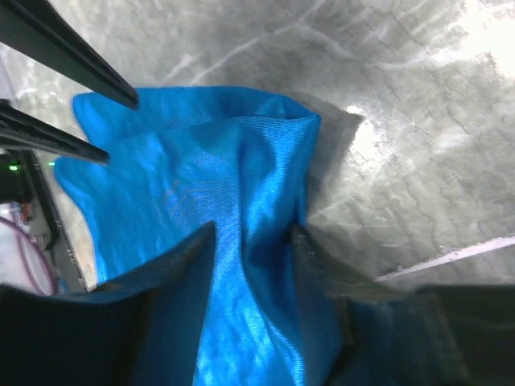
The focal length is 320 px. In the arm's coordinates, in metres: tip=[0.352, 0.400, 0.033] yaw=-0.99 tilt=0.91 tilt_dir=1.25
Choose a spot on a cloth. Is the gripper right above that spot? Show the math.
Cloth: pixel (220, 154)
Going straight down, the gripper lands at: (252, 230)
Error right in the image ≈ -0.027 m
Error up in the image ≈ 0.033 m
Image right, in the arm's axes = (cos(yaw), sin(yaw)) = (cos(-0.99), sin(-0.99)) = (0.549, -0.836)
Image up, in the arm's axes = (-sin(yaw), cos(yaw)) = (0.836, 0.549)
Move = error right · image right + error up · image up = -0.027 · (0.549, -0.836) + 0.033 · (0.836, 0.549) = (0.013, 0.041) m
Goal = tip + move = (0.352, 0.400) + (0.013, 0.041) = (0.365, 0.441) m
Distance to move = √(0.013² + 0.041²) = 0.043 m
Lined up (within 0.02 m)? 0.043 ≥ 0.02, so no
